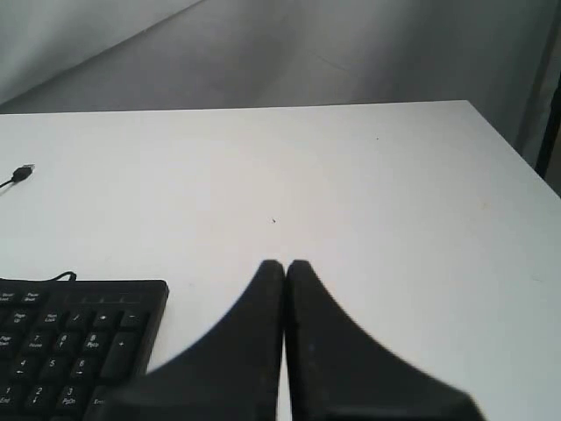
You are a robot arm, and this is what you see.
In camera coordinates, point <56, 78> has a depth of 0.90 meters.
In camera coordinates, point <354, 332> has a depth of 0.08 meters.
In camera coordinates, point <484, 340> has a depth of 0.31 meters.
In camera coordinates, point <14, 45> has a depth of 0.85 meters.
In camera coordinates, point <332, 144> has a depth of 0.57 meters.
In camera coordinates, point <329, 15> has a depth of 0.84 meters.
